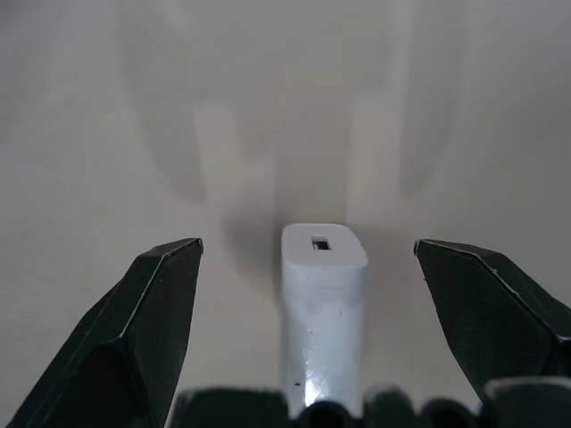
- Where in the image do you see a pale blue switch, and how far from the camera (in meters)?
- I can't find the pale blue switch in this picture.
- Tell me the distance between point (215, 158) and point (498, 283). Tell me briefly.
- ~0.087 m
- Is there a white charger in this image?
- yes
